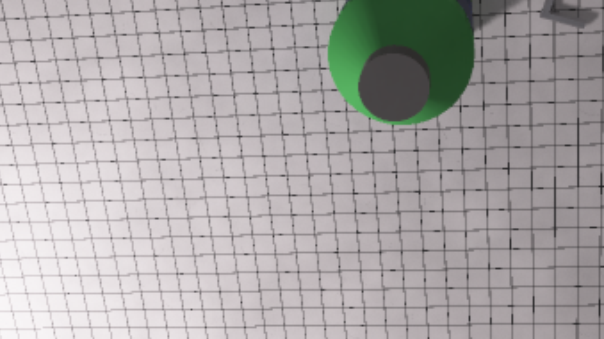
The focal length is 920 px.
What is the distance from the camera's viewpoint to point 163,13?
0.55m

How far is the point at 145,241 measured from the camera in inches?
24.27

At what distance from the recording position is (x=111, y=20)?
55.9 cm

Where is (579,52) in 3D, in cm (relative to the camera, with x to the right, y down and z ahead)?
(16.0, -6.7, 52.1)

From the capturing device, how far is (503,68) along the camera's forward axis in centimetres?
53.2

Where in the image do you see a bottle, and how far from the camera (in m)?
(405, 36), 0.396 m

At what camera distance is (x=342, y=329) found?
61.9 cm

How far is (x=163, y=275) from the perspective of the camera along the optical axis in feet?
2.05

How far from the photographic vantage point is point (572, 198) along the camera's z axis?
557mm

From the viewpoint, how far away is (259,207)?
593 mm
